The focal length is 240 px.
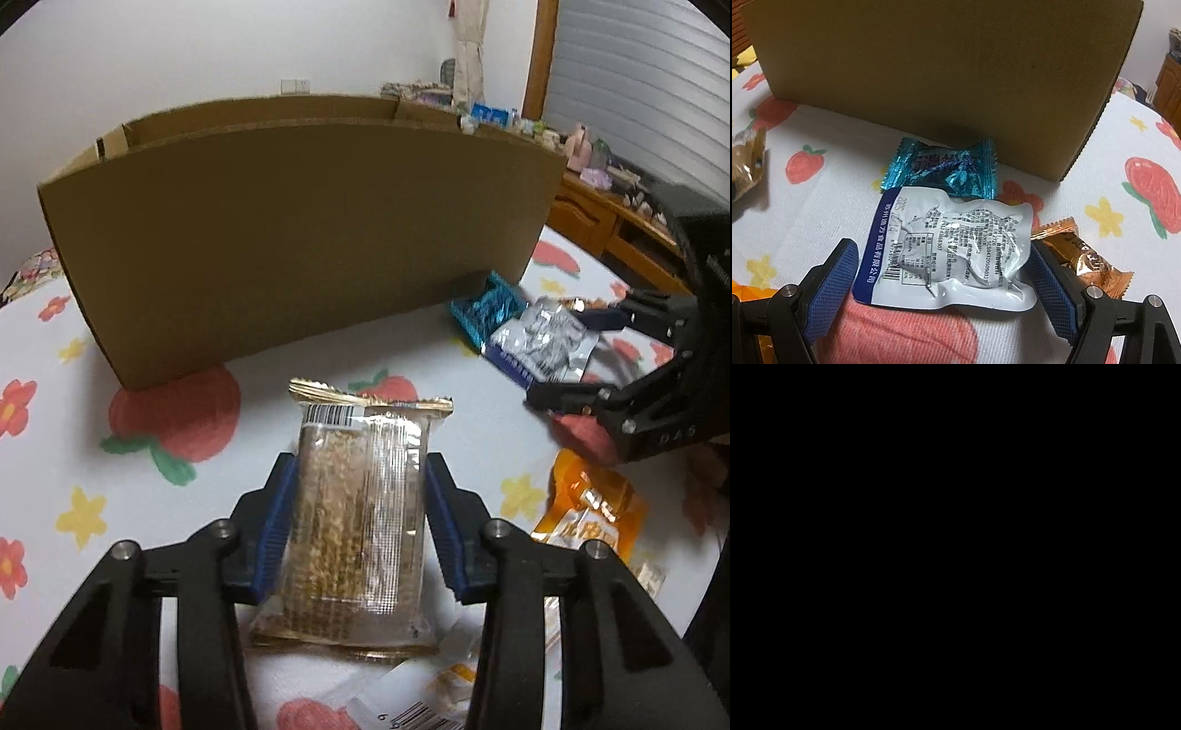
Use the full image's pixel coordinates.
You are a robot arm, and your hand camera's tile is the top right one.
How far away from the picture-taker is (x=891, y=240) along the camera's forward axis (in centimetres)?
11.3

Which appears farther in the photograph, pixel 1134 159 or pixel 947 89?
pixel 1134 159

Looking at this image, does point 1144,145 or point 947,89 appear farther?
point 1144,145

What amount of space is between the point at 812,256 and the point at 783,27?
16.9cm

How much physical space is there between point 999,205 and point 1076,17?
9.5cm

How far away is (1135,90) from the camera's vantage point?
0.892 meters

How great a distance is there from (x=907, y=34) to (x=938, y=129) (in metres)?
0.066

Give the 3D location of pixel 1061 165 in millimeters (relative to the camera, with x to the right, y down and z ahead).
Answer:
(64, -10, 136)

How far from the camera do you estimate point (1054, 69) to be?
92 millimetres

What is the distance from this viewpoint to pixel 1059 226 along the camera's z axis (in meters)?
0.125

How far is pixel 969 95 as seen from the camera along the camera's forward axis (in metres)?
0.123

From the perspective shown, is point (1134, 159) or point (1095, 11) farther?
point (1134, 159)

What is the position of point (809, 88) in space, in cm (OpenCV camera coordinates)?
(-12.9, -8.3, 16.9)

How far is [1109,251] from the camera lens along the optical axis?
121 mm

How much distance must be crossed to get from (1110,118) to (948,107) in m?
0.180

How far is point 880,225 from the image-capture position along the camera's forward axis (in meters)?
0.121

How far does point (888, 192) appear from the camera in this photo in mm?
133
